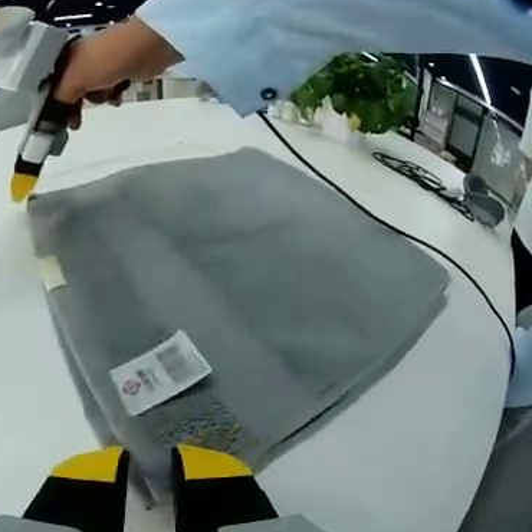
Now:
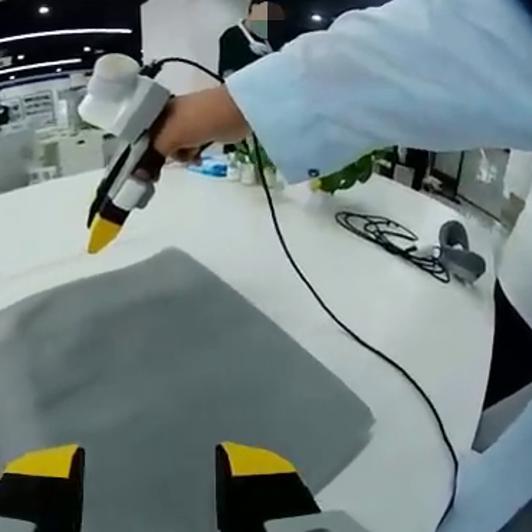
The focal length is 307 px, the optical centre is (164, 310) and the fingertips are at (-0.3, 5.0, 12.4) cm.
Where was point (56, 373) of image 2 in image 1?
[176, 223]
